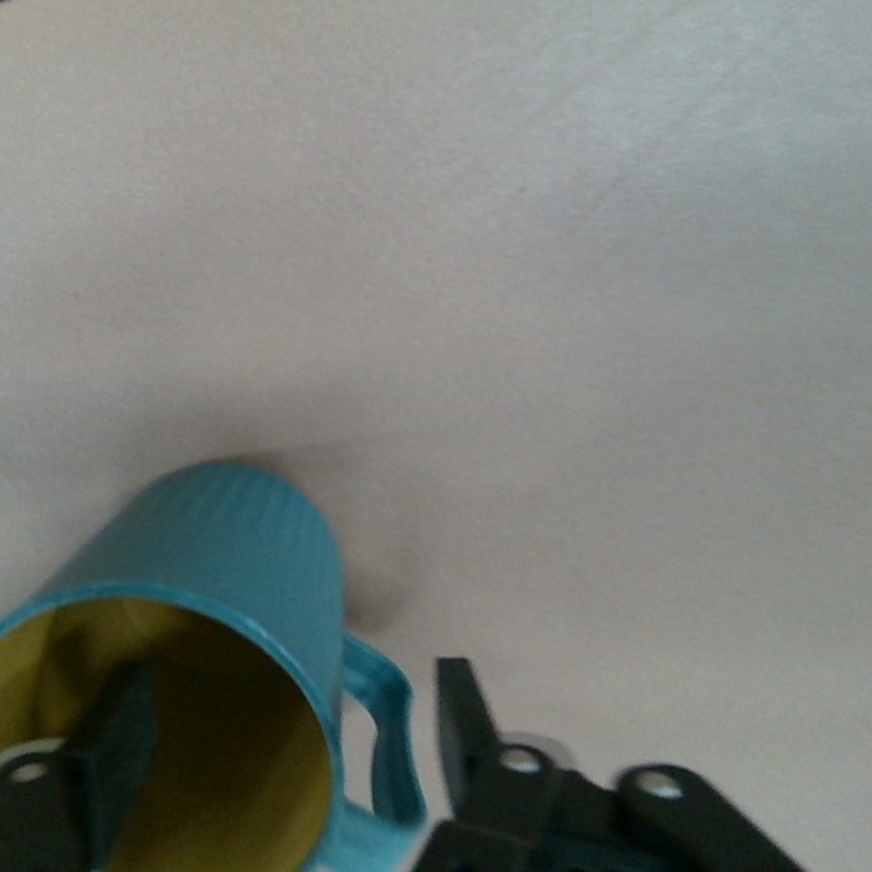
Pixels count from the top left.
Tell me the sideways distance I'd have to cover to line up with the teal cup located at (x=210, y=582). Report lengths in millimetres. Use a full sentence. Measured left/right from the fingertips, the teal cup located at (x=210, y=582) sits 15 millimetres left.
